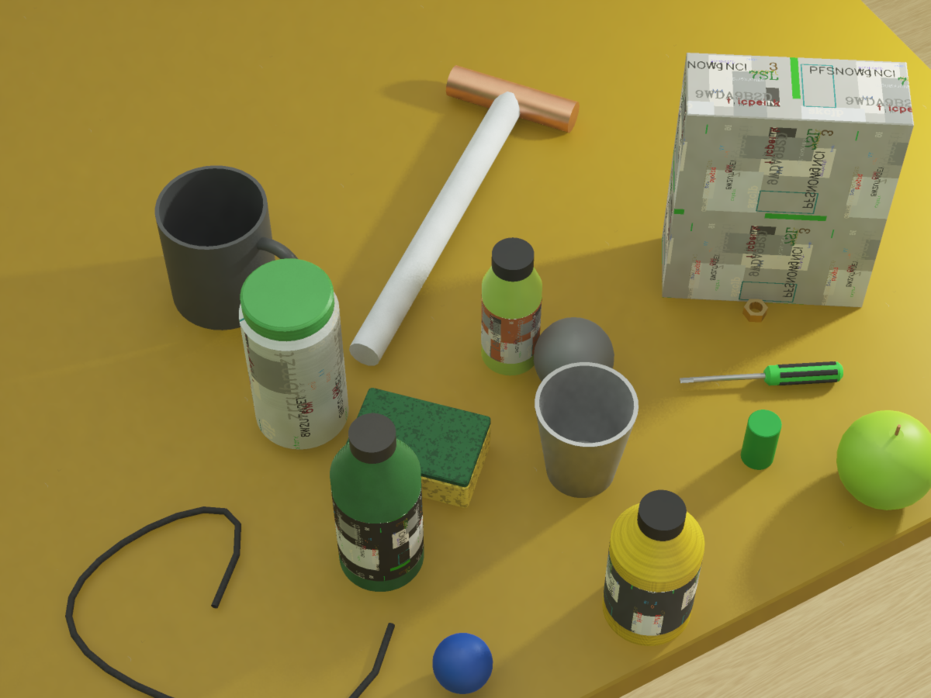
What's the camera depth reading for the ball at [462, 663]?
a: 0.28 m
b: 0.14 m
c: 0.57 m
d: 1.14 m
d
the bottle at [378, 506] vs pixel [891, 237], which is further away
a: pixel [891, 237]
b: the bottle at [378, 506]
a
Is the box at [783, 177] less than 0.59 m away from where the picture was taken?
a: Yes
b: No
b
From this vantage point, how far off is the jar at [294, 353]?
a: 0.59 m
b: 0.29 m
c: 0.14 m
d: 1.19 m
d
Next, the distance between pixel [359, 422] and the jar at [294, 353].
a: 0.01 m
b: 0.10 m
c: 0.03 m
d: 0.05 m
b
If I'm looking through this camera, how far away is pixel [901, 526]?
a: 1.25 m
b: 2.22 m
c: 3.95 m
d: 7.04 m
a
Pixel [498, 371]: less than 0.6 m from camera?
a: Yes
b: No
b
